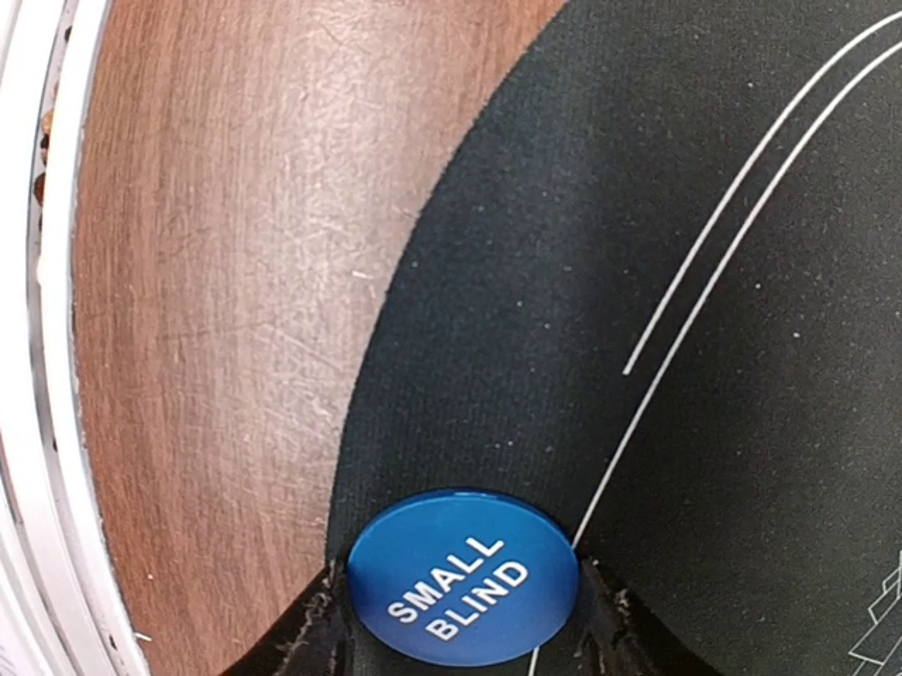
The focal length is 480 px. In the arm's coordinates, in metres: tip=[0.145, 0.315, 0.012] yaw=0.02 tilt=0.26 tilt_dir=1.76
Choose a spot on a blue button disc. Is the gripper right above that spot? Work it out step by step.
Blue button disc: at (465, 576)
Going straight down, the gripper lands at: (465, 590)
Gap right in the picture ≈ 0.000 m
Gap up in the picture ≈ 0.007 m
Picture right, in the arm's axes = (cos(yaw), sin(yaw)) = (cos(0.02), sin(0.02)) = (1.000, 0.020)
Picture up, in the arm's axes = (-sin(yaw), cos(yaw)) = (-0.020, 1.000)
Move = gap right × picture right + gap up × picture up = 0.000 × (1.000, 0.020) + 0.007 × (-0.020, 1.000) = (0.000, 0.007) m
Goal = tip + move = (0.145, 0.315) + (0.000, 0.007) = (0.145, 0.322) m
Distance to move = √(0.000² + 0.007²) = 0.007 m
Lined up (within 0.02 m)? 0.007 < 0.02, so yes
